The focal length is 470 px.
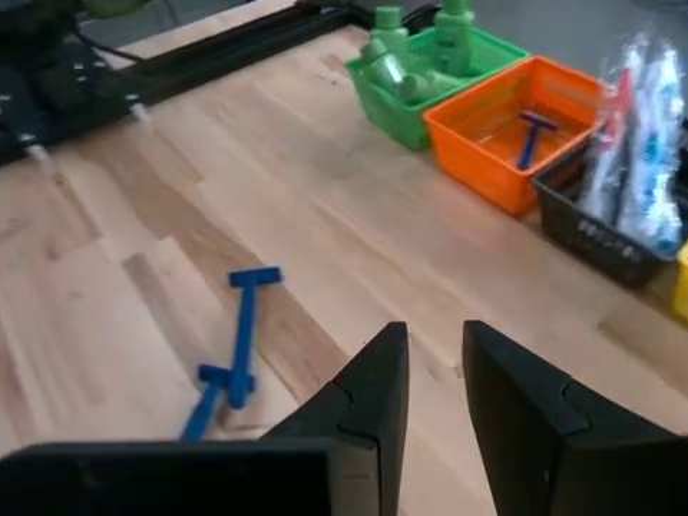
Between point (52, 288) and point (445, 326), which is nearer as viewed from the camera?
point (445, 326)

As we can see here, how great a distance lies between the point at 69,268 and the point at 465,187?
0.340m

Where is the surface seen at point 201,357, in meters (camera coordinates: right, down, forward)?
(-0.095, 0.068, 0.328)

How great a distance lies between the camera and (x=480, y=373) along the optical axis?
8.6cm

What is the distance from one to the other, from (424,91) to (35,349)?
358 millimetres

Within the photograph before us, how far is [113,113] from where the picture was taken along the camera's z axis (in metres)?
0.543

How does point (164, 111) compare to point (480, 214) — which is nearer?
point (480, 214)

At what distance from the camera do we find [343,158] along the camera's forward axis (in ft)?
1.500

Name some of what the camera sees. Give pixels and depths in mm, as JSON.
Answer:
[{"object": "orange bin", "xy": [518, 128], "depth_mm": 446}]

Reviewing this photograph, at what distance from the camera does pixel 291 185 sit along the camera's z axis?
439 mm

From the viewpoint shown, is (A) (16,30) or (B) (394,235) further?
(A) (16,30)

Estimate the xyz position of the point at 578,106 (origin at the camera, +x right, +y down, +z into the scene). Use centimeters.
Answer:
(22.0, -14.2, 41.0)

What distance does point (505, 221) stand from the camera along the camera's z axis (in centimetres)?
37.1

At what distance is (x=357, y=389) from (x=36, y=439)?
12.45 inches

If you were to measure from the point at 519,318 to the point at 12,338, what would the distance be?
0.365m

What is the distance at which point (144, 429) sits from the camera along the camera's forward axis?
0.983 feet

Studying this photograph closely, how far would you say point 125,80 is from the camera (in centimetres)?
56.2

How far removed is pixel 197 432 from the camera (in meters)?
0.282
